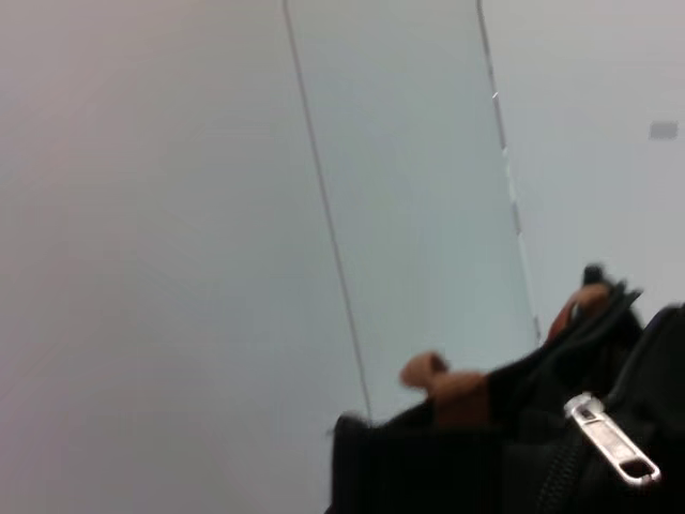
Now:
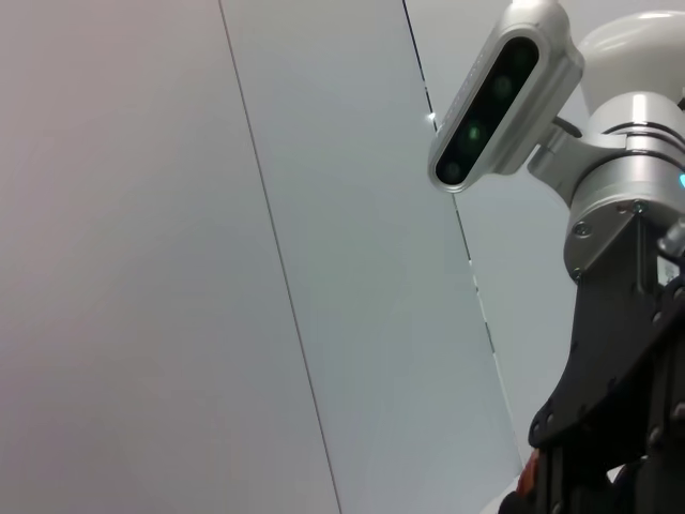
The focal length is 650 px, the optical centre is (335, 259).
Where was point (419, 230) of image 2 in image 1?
[450, 100]
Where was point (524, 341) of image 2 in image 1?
[552, 219]
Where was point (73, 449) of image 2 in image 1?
[101, 295]
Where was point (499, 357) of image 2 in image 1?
[524, 235]
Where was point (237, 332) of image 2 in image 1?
[261, 193]
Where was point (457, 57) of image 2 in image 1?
out of view
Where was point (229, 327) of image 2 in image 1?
[254, 187]
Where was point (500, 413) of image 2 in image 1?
[521, 291]
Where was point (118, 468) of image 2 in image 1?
[146, 317]
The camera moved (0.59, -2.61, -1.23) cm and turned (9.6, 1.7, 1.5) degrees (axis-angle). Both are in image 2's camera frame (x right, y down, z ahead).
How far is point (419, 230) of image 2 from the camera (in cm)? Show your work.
Same point in image 1: (450, 100)
Lens distortion: small
Without the rotation = (450, 100) rotated by (-9.6, -1.7, -1.5) degrees = (425, 210)
Disparity in y = 210 - 230 = -20 px
Pixels from centre = 210 - 259 = -49 px
Depth = (focal length × move down - pixels from centre × move ahead) / disparity = (650 × (-2.61) - (-49) × (-1.23)) / (-20) = (-1696.5 - 60.27) / (-20) = -1756.77 / (-20) = 87.8 cm
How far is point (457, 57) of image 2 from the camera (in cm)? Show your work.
Same point in image 1: out of view, so can't triangulate
Estimated depth ≈ 97.6 cm
